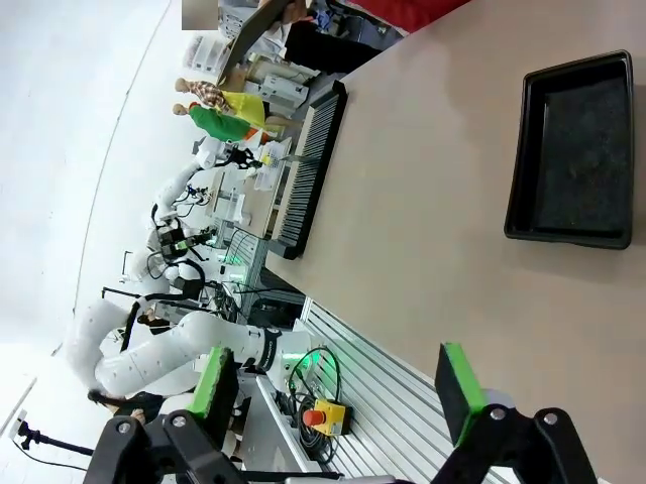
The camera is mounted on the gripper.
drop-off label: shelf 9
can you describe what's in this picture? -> it's a sideways view of a workspace with a tan table, a black tray, a dark slotted rack, white robot arms, a red button on a yellow housing, and gripper fingers with green pads in front.
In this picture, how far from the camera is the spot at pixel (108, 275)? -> 4.70 m.
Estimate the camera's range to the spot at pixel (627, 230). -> 0.22 m.
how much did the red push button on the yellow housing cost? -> i can't tell what it cost from a photo.
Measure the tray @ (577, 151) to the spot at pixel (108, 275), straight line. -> 5.62 m.
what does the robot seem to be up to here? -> it's hard to say for sure, but the open gripper seems to be getting ready to do something at the table.
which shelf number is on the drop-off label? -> the label says shelf 9.
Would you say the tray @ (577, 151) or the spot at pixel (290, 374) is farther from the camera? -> The spot at pixel (290, 374).
